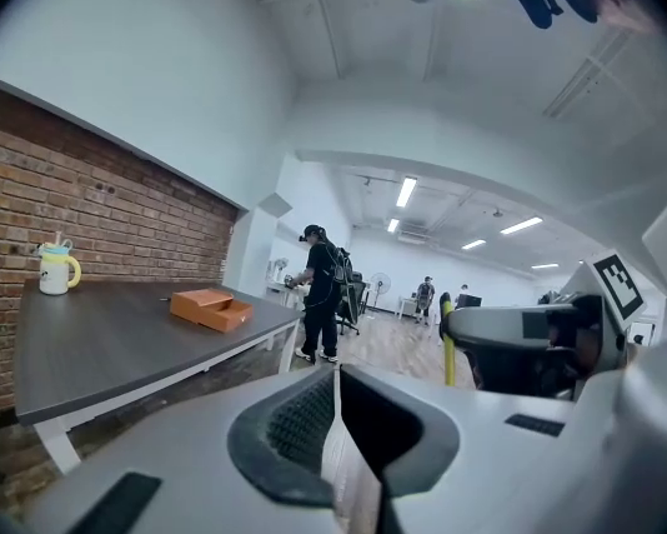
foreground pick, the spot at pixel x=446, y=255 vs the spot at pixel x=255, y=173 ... the spot at pixel x=255, y=173
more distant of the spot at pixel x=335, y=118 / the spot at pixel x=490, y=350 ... the spot at pixel x=335, y=118
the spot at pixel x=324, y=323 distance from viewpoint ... 2.03 meters
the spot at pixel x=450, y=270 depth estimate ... 4.73 meters
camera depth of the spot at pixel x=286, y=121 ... 1.77 meters
